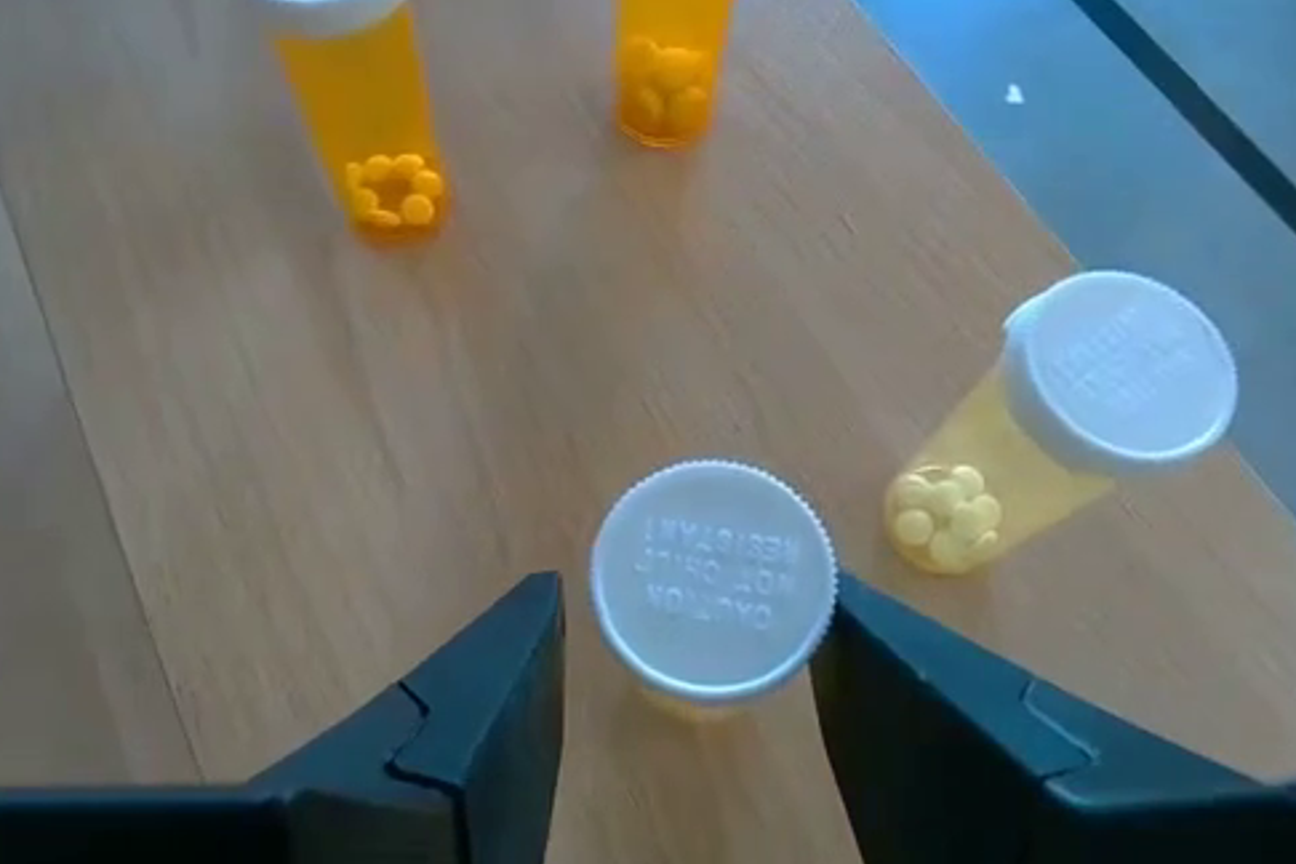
How far does the camera sit from the white-capped bottle at pixel column 713, row 577 (meters)? Round it. Answer in JSON. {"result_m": 0.09}
How far does the camera sit from the yellow bottle at pixel column 1068, row 417 (meters)? Round it. Answer in JSON. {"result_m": 0.10}
